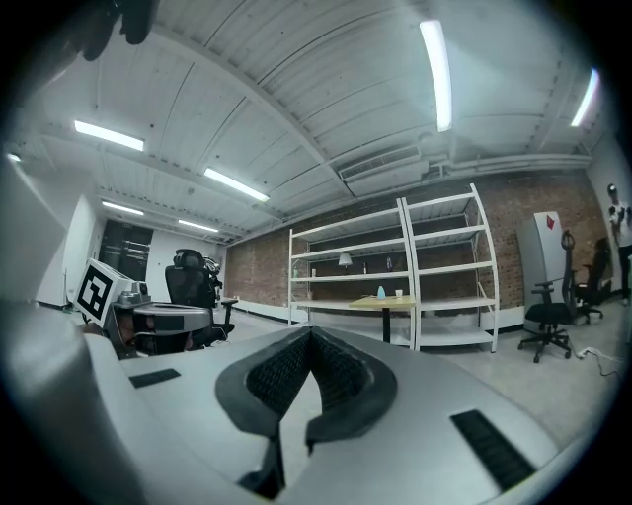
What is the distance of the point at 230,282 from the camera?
17.003ft

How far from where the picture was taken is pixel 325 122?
5.092ft

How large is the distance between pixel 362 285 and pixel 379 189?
1.733 meters

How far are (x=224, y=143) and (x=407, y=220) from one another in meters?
2.715

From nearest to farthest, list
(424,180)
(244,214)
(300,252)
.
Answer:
(424,180), (300,252), (244,214)

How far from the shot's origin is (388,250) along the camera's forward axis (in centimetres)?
223.3

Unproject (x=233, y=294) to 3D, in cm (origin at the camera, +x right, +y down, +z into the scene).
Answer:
(-286.1, 151.2, 494.2)

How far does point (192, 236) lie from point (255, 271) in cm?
286.7

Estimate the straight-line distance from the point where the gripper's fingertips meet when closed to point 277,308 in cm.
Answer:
375.3

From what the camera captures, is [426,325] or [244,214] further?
[244,214]

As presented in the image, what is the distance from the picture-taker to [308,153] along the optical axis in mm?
2042

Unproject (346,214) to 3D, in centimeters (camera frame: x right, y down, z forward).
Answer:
(67.1, -77.2, 294.0)

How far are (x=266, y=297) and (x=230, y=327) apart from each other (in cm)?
263.1

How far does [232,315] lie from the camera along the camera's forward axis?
12.722 ft

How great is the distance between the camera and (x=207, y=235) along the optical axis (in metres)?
4.861

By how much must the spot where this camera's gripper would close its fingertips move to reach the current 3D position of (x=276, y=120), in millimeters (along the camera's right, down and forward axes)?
(-405, -1572, 1262)

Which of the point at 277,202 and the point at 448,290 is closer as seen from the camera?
the point at 448,290

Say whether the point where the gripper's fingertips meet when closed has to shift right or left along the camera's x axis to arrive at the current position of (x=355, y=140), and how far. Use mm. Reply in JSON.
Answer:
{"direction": "right", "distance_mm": 623}

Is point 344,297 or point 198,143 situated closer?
point 198,143

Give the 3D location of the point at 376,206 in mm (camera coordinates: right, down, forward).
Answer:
(1185, -857, 2596)

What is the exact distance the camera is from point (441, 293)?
176.1 centimetres

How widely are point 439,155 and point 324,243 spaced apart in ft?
8.462

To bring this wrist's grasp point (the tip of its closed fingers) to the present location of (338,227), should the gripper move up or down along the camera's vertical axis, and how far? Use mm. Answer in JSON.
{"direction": "up", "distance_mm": 457}

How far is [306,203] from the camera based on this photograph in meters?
3.495

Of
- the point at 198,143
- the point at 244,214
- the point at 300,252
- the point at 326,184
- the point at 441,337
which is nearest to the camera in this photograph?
the point at 441,337

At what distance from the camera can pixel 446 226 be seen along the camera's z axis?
1.847m

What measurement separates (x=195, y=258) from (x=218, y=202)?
2823 mm
